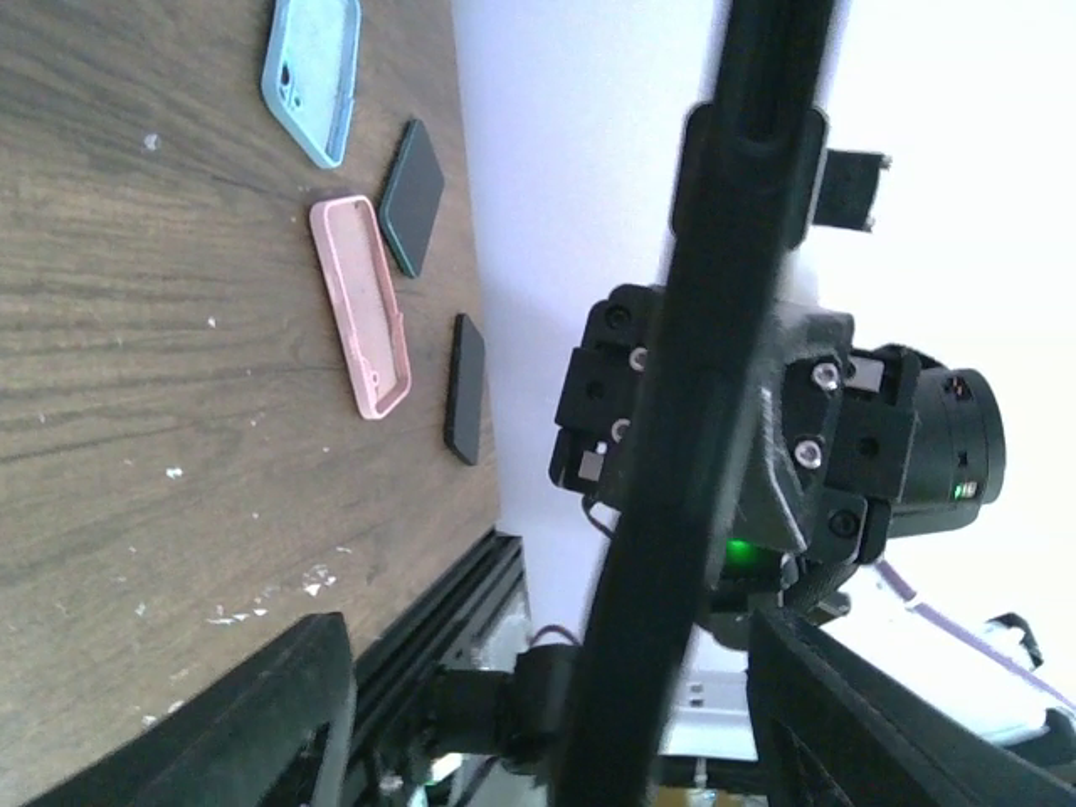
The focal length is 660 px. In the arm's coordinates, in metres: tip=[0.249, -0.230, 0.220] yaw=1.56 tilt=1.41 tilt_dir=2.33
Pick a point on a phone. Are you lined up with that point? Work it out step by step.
Phone: at (706, 335)
Going straight down, the gripper lands: left of the image
Gap right in the image ≈ -0.032 m, after correcting for the viewing angle (in raw pixels, the point is right of the landing spot)
Gap up in the image ≈ 0.033 m
Image right, in the arm's axes = (cos(yaw), sin(yaw)) = (cos(1.56), sin(1.56)) = (0.011, 1.000)
Image up, in the arm's axes = (-sin(yaw), cos(yaw)) = (-1.000, 0.011)
Move = gap right * image right + gap up * image up = -0.032 * (0.011, 1.000) + 0.033 * (-1.000, 0.011) = (-0.033, -0.032) m
Target = tip + move = (0.249, -0.230) + (-0.033, -0.032) = (0.216, -0.262) m
Length of the move = sqrt((-0.033)^2 + (-0.032)^2) = 0.046 m
Lined up (within 0.02 m)? 0.046 >= 0.02, so no
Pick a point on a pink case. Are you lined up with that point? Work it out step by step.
Pink case: at (362, 303)
Going straight down, the gripper lands: left of the image
Gap right in the image ≈ 0.288 m
Gap up in the image ≈ 0.230 m
Image right, in the arm's axes = (cos(yaw), sin(yaw)) = (cos(1.56), sin(1.56)) = (0.011, 1.000)
Image up, in the arm's axes = (-sin(yaw), cos(yaw)) = (-1.000, 0.011)
Move = gap right * image right + gap up * image up = 0.288 * (0.011, 1.000) + 0.230 * (-1.000, 0.011) = (-0.227, 0.291) m
Target = tip + move = (0.249, -0.230) + (-0.227, 0.291) = (0.022, 0.061) m
Length of the move = sqrt((-0.227)^2 + 0.291^2) = 0.369 m
Lined up (within 0.02 m)? 0.369 >= 0.02, so no
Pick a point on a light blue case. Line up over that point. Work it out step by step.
Light blue case: at (316, 76)
Going straight down, the gripper lands: left of the image
Gap right in the image ≈ 0.196 m
Gap up in the image ≈ 0.350 m
Image right, in the arm's axes = (cos(yaw), sin(yaw)) = (cos(1.56), sin(1.56)) = (0.011, 1.000)
Image up, in the arm's axes = (-sin(yaw), cos(yaw)) = (-1.000, 0.011)
Move = gap right * image right + gap up * image up = 0.196 * (0.011, 1.000) + 0.350 * (-1.000, 0.011) = (-0.348, 0.200) m
Target = tip + move = (0.249, -0.230) + (-0.348, 0.200) = (-0.099, -0.030) m
Length of the move = sqrt((-0.348)^2 + 0.200^2) = 0.401 m
Lined up before the move (within 0.02 m)? 0.401 >= 0.02, so no
